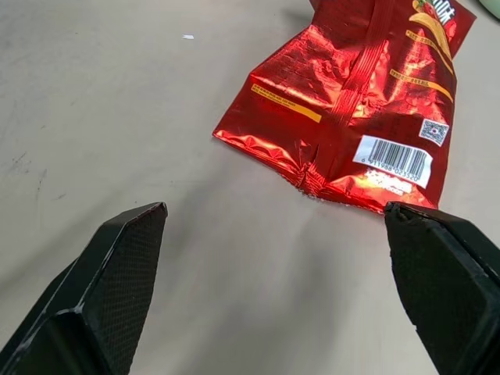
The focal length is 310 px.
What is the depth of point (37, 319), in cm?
5.5
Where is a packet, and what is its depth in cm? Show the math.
Position in the image: (346, 111)
Edge pixels: (249, 75), (452, 113)
Size in the image = √((452 − 249)² + (113 − 75)²) = 207 px
Actual size ≈ 11.9 cm
Distance from the camera = focal length × actual size ÷ size in the image = 310 × 11.9 ÷ 207 = 17.8 cm
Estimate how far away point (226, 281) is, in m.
0.135
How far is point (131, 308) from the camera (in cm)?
7.2
